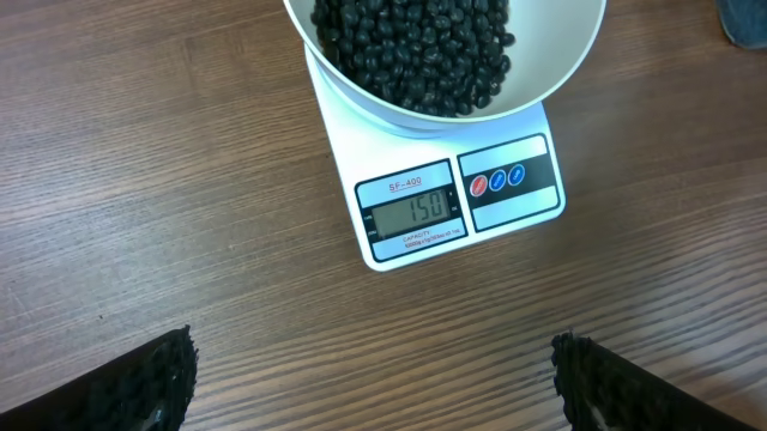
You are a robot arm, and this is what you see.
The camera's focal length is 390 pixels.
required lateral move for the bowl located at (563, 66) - right
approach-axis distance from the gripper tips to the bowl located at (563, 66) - 14.0 centimetres
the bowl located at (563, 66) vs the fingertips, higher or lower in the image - higher
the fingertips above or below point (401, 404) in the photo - above
